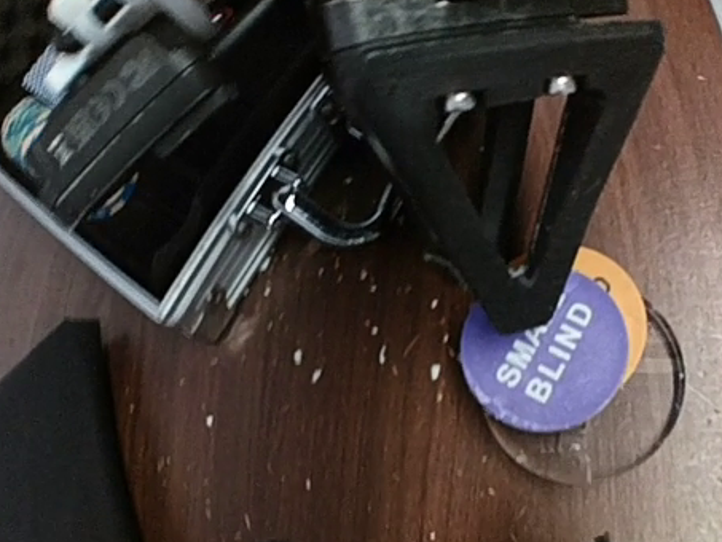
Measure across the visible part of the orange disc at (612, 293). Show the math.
True size ≈ 3.5 cm
Edges: (593, 249), (642, 359)
Apparent size = √((642 - 593)² + (359 - 249)²) = 120 px
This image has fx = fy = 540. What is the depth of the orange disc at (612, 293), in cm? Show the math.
Depth = focal length × true size / apparent size = 540 × 3.5 / 120 = 15.8 cm
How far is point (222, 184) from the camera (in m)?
0.166
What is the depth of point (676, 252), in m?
0.160
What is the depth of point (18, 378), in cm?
18.9
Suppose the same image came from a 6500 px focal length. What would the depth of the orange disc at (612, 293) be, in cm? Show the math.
Depth = focal length × true size / apparent size = 6500 × 3.5 / 120 = 189.6 cm
